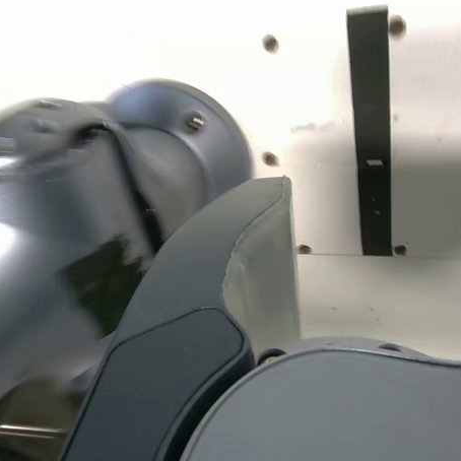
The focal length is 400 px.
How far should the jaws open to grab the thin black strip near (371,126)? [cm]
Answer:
2.0 centimetres.
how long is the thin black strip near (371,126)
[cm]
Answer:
14.9 centimetres.
